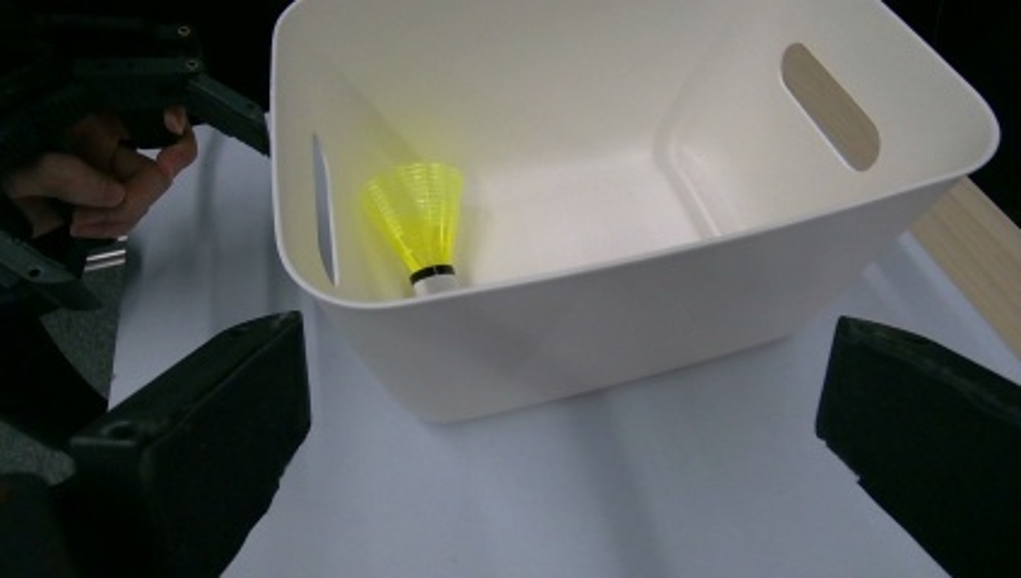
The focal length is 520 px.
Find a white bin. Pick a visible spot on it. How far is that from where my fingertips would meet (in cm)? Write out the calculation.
Where the fingertips would meet: at (550, 329), depth ≈ 11.2 cm
White bin: at (624, 326), depth ≈ 20.5 cm
Ahead = object depth - fingertip depth = 20.5 - 11.2 = 9.3 cm
Right of the fingertips ≈ 3.7 cm
Down from the fingertips ≈ 0.6 cm
Straight-line distance = √(ahead² + right² + down²) = √(9.3² + 3.7² + 0.6²) = 10.0 cm
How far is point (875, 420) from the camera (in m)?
0.075
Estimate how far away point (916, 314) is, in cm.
31.3
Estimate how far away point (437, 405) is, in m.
0.246
